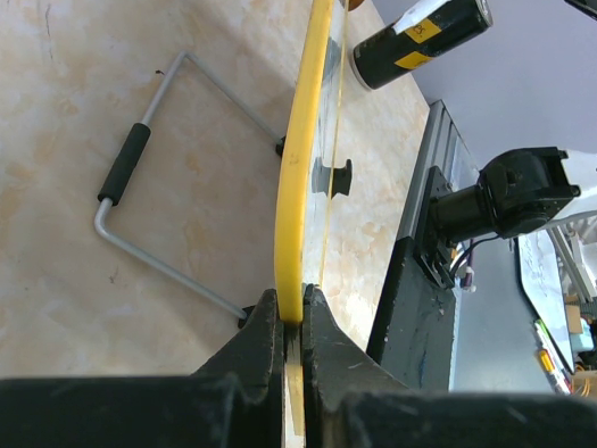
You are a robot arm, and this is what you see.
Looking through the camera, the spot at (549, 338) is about 33.7 inches away.
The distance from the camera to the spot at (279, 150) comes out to 14.1 inches.
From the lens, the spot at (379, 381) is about 3.1 inches away.
